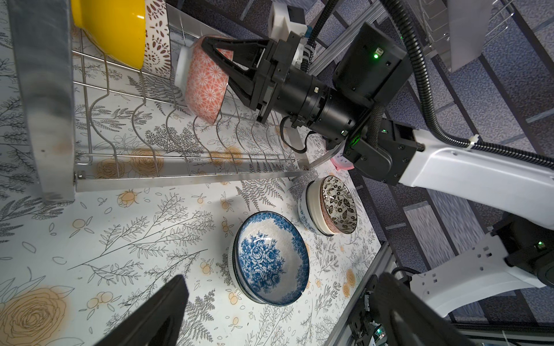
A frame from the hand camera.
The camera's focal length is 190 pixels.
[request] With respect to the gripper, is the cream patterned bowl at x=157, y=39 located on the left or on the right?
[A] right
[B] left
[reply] [B]
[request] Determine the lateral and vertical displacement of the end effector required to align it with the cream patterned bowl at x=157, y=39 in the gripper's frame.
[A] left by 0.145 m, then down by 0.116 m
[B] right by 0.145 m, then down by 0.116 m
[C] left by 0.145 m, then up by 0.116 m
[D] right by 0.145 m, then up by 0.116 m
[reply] [C]
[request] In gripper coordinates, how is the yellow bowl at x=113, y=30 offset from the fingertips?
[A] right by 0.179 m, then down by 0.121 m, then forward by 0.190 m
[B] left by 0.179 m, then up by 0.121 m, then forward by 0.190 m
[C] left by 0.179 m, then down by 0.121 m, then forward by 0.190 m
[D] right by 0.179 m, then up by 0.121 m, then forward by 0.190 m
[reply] [B]
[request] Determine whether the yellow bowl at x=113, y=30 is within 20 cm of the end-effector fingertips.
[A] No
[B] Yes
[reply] [A]
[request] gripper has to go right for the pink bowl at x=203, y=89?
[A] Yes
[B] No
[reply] [B]
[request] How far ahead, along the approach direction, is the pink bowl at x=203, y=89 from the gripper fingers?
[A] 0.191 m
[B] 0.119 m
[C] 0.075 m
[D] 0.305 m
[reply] [A]
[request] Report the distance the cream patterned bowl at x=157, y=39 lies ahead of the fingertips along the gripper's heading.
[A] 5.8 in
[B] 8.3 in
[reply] [B]
